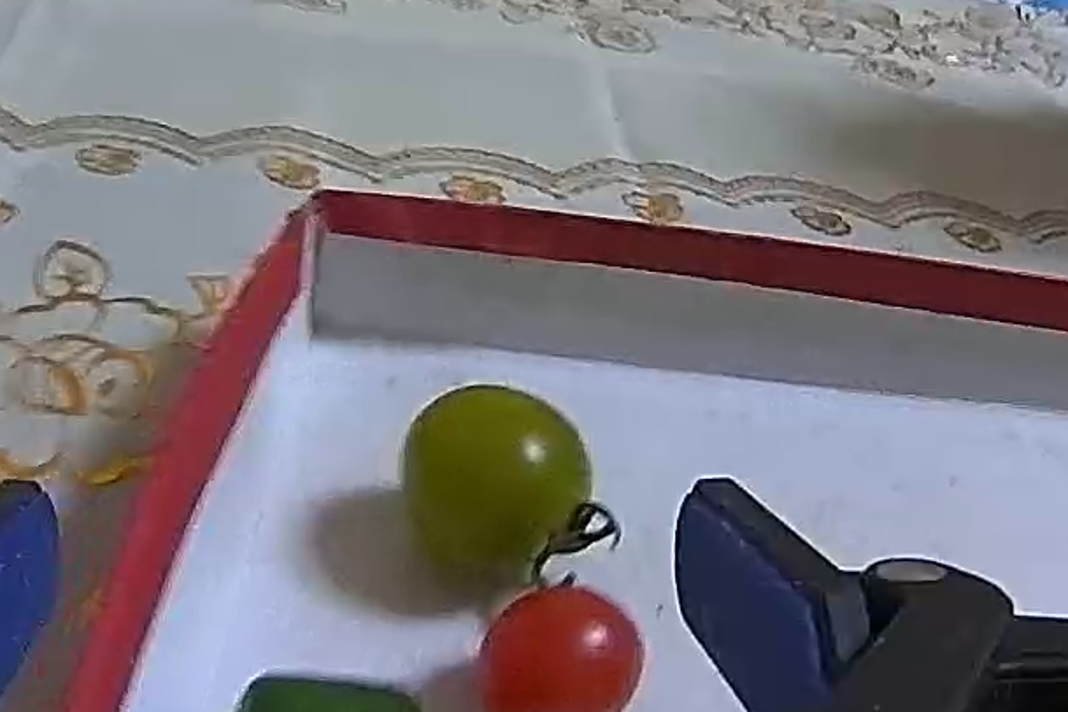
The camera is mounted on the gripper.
(1) Is the red cherry tomato near [558, 669] down or up from the green tomato near [495, 476], going by the image?
Solution: down
(2) Would a person carrying the green tomato near [495, 476] over to the red-rimmed white tray near [190, 442] have to move it toward the right or the left side of the photo?
Solution: left
(3) in this photo, which way does the red cherry tomato near [558, 669] have to slide to end up at the red-rimmed white tray near [190, 442]: right or left?
Solution: left
(4) Is the green tomato near [495, 476] narrow enough to fit between the fingers when they open to 2.2 cm?
Solution: no
(5) If you start at the red cherry tomato near [558, 669] and move toward the red-rimmed white tray near [190, 442] in the picture, do you go down or up?
Solution: up
